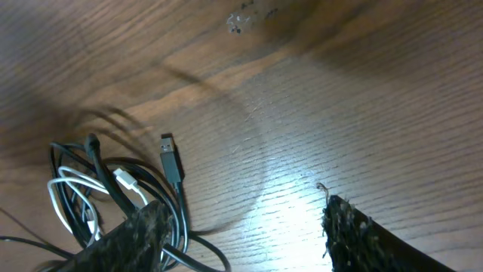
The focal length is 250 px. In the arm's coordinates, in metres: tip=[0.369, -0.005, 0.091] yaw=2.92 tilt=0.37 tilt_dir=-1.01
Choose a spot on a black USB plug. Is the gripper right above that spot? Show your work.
Black USB plug: at (170, 155)
Spot straight below the gripper: (273, 158)
Gap right in the image ≈ -0.089 m
Gap up in the image ≈ -0.004 m
Image right, in the arm's axes = (cos(yaw), sin(yaw)) = (cos(2.92), sin(2.92)) = (-0.976, 0.220)
Image up, in the arm's axes = (-sin(yaw), cos(yaw)) = (-0.220, -0.976)
Move = gap right × image right + gap up × image up = -0.089 × (-0.976, 0.220) + (-0.004) × (-0.220, -0.976) = (0.088, -0.016) m
Target = tip + move = (0.369, -0.005) + (0.088, -0.016) = (0.457, -0.021) m
Length of the move = √(0.088² + (-0.016)²) = 0.089 m
Lined up (within 0.02 m)? 0.089 ≥ 0.02, so no
